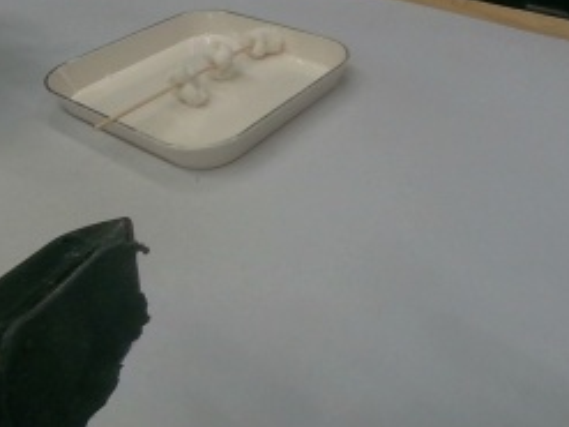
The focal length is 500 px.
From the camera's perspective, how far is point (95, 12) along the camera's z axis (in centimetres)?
44.7

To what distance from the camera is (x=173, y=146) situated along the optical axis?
0.837ft

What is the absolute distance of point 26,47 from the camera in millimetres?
400

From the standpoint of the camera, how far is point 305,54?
350 millimetres

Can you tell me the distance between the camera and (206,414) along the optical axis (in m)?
0.167

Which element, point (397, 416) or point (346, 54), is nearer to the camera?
point (397, 416)

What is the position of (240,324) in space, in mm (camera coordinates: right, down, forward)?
(-16, 42, 193)

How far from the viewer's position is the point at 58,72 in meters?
0.327

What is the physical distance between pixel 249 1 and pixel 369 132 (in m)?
0.238

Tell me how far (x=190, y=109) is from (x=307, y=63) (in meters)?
0.092

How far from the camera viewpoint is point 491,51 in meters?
0.355

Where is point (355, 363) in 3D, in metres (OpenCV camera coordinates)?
(0.026, 0.053, 0.176)

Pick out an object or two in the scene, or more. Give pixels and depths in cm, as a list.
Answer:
- tray (190,151): 25.3 cm

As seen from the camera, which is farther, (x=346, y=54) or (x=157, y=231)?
(x=346, y=54)

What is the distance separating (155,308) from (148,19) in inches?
12.19

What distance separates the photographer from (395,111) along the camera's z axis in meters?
0.299

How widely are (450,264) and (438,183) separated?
0.179 ft

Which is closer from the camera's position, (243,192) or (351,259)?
(351,259)
